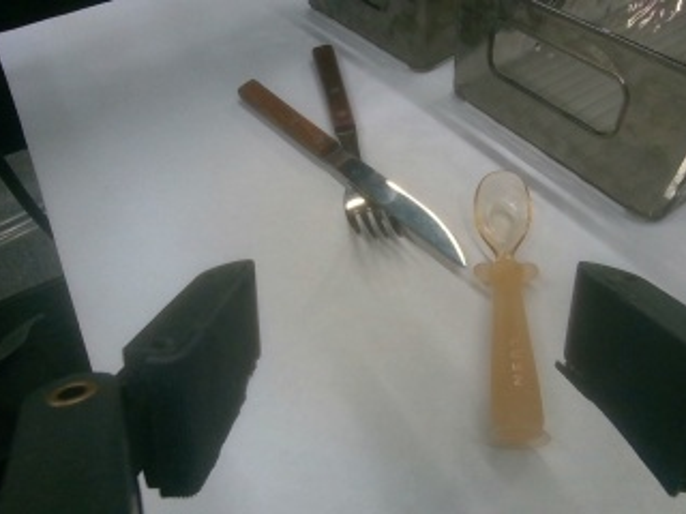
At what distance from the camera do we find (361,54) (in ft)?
1.12

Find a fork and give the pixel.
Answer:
[344,129]

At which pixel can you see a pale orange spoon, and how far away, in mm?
(509, 322), 181 mm

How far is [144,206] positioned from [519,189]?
8.12 inches

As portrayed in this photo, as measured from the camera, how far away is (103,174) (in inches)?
11.41

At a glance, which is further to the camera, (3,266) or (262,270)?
(3,266)

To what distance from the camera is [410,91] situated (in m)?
0.31

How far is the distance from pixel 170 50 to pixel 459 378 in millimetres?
340

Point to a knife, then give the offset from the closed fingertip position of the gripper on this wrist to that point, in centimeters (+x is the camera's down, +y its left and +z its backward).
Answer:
(346, 161), offset (-6.2, 1.3, -14.9)

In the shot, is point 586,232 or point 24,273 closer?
point 586,232

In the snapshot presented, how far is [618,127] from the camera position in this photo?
201mm

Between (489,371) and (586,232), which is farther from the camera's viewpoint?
(586,232)

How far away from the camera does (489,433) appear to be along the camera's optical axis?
0.551ft

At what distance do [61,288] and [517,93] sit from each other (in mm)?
355

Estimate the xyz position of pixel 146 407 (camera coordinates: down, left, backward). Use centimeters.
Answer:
(2.1, 2.8, -6.7)

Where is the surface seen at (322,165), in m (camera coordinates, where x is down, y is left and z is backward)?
(-0.053, 0.011, -0.270)

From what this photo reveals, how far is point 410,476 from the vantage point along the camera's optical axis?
163 millimetres

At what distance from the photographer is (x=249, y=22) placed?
391 millimetres

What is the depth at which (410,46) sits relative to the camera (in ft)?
1.01
